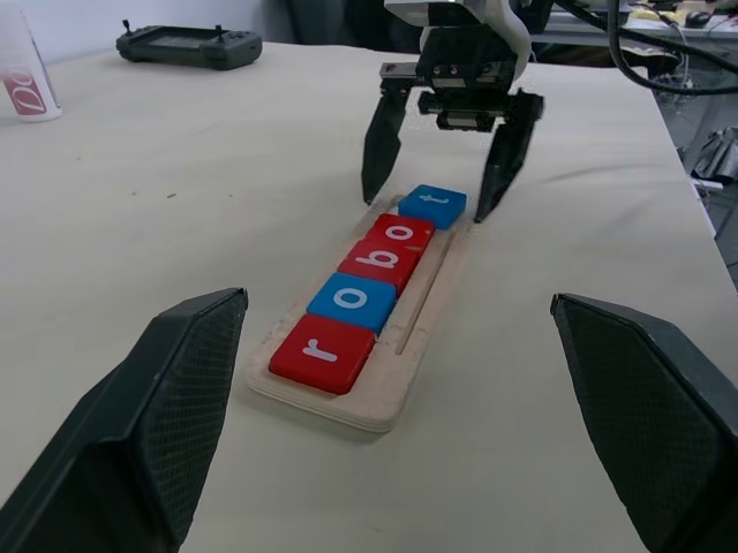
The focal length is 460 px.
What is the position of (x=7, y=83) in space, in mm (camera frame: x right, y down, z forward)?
(-331, -182, 410)

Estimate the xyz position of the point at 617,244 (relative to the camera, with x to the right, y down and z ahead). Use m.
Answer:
(0.147, -0.022, 0.267)

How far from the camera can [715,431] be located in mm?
58

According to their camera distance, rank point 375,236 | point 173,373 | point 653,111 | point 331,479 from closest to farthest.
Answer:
point 173,373, point 331,479, point 375,236, point 653,111

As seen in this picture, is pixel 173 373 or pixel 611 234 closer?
pixel 173 373

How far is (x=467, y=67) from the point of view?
0.234 m

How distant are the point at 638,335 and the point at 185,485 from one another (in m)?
0.075

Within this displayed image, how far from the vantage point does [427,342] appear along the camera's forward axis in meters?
0.196

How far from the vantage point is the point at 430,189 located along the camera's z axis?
0.941 feet

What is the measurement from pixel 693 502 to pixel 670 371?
0.018m

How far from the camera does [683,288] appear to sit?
235 mm

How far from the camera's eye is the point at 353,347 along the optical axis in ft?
0.586

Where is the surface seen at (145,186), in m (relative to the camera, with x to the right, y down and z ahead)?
(-0.163, -0.070, 0.328)

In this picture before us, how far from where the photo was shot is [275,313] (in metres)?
0.217

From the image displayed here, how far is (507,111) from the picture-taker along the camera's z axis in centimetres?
25.4

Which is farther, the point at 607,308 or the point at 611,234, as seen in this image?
the point at 611,234

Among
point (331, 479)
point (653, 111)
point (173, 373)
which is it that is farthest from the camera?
point (653, 111)

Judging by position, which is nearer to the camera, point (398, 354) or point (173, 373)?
point (173, 373)

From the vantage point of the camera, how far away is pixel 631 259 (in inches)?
10.03

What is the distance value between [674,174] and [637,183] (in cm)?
4.1

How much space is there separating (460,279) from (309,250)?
87mm

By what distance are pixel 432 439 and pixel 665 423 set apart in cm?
10.5
